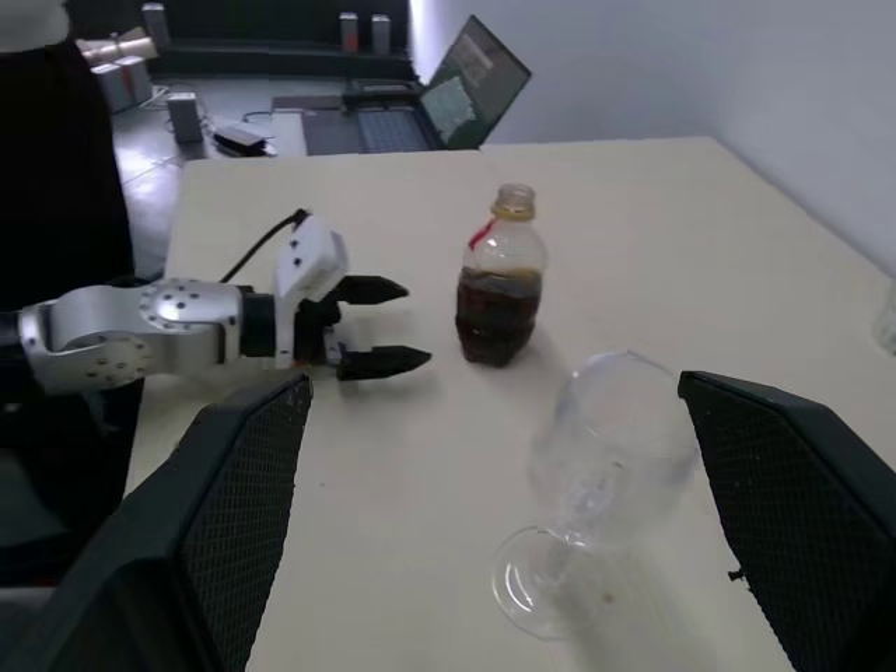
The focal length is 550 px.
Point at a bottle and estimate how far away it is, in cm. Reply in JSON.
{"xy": [506, 258], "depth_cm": 40.1}
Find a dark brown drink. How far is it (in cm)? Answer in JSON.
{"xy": [496, 304], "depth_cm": 42.3}
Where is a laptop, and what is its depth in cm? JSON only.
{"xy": [452, 112], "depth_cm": 101.6}
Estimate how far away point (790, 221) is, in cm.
68.2
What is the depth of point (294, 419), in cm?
9.5
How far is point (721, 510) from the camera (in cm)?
9.0
